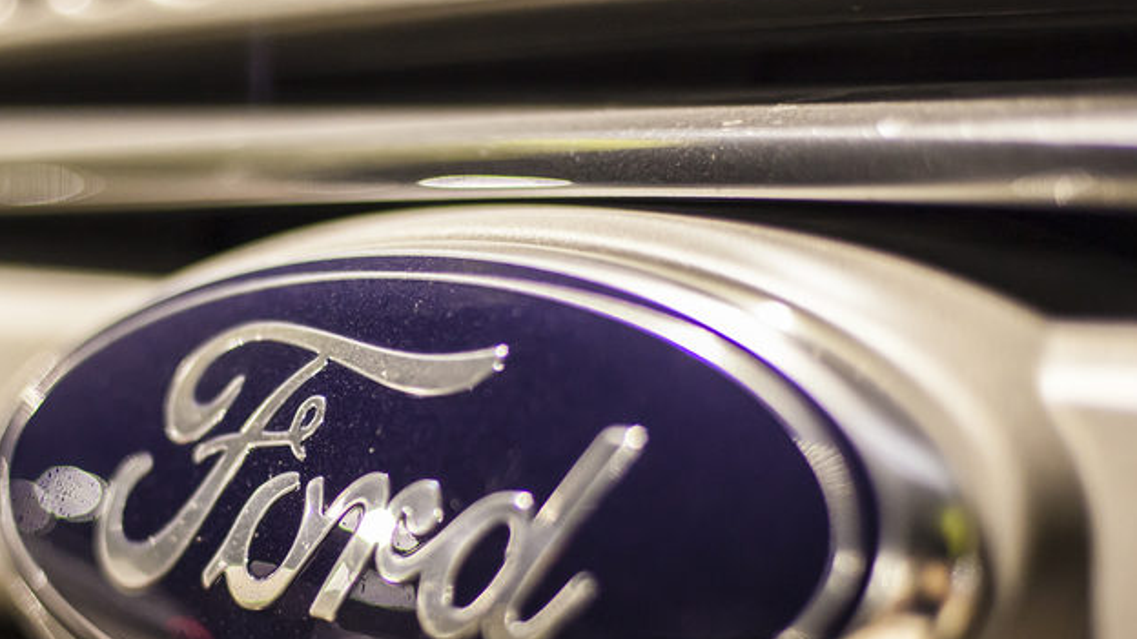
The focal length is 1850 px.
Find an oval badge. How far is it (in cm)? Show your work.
Location: (430, 510)
Edge pixels: (0, 481), (868, 532)
Span in pixels = √((868 − 0)² + (532 − 481)²) = 869 px
Physical span ≈ 21.1 cm
Distance from the camera = focal length × physical span / span in pixels = 1850 × 21.1 / 869 = 44.9 cm
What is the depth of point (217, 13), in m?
0.56
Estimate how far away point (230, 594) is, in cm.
48.4
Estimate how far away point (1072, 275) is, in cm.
42.0
